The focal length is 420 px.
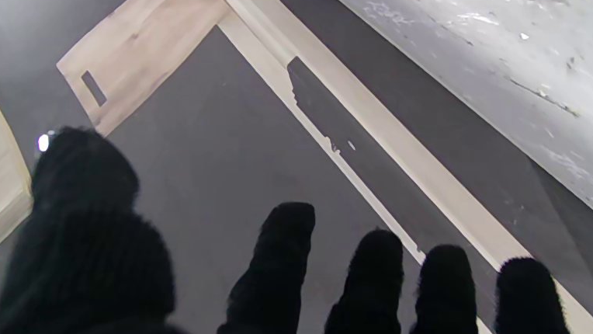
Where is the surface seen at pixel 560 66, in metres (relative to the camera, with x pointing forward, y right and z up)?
(0.286, 0.176, 0.067)

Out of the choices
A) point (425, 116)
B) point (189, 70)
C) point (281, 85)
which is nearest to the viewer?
point (425, 116)

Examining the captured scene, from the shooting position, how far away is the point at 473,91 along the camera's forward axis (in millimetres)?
457

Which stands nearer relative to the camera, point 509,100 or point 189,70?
point 509,100

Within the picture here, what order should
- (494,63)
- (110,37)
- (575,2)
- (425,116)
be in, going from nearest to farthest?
(575,2) < (494,63) < (425,116) < (110,37)

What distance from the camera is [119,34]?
29.28 inches

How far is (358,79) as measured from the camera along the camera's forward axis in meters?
0.573

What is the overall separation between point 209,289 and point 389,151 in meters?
0.304

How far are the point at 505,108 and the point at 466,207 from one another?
0.124 m

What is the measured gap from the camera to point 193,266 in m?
0.593

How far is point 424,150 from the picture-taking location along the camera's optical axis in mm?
519

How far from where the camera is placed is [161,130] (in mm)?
665

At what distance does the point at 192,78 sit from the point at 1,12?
453mm

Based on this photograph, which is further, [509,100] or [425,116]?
[425,116]

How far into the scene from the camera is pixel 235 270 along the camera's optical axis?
57.1 cm

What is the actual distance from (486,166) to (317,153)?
0.208 metres

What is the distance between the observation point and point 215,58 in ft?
2.179

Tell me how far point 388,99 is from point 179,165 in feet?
1.048

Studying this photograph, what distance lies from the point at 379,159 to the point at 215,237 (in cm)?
25.0

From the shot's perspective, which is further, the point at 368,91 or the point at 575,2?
the point at 368,91

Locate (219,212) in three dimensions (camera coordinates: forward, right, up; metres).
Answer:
(0.600, -0.110, -0.064)

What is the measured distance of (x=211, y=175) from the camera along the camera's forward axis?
0.618m

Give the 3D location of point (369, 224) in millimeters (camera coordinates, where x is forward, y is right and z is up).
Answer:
(533, 92, -73)
